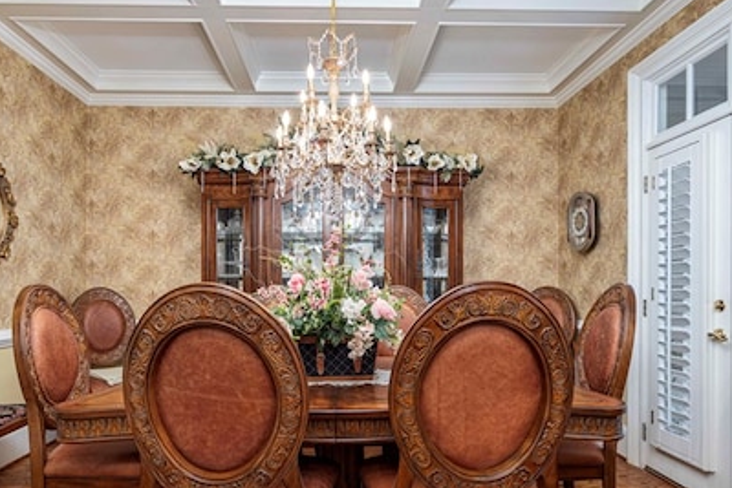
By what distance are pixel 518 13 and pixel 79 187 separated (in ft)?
11.3

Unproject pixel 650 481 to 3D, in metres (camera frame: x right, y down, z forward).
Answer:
(1.59, 1.34, 2.99)

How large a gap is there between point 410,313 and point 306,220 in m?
1.43

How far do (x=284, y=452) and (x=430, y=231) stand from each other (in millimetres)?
3021

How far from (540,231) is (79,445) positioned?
12.2 ft

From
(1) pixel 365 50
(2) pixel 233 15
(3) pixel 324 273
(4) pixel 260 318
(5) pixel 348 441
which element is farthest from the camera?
(1) pixel 365 50

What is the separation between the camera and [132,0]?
301 centimetres

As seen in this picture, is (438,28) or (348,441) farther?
(438,28)

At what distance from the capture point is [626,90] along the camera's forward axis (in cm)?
355

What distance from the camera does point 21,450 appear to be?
3.29m

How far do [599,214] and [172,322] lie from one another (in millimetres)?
3347

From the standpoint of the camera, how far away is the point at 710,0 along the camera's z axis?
111 inches

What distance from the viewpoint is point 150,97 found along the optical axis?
4.40m

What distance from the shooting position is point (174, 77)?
4249mm

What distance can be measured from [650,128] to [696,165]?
57 centimetres

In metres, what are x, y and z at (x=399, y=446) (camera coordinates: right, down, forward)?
(0.09, 0.52, 1.35)

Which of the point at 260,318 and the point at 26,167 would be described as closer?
the point at 260,318

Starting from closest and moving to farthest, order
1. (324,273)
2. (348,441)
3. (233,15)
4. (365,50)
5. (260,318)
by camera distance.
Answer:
(260,318), (348,441), (324,273), (233,15), (365,50)

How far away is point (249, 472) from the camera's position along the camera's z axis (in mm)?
1324

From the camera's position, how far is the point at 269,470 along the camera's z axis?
132 centimetres

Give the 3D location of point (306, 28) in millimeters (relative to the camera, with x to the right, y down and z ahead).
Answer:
(-382, -1349, 3479)

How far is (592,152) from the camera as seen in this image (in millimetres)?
4015

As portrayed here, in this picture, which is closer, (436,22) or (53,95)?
(436,22)
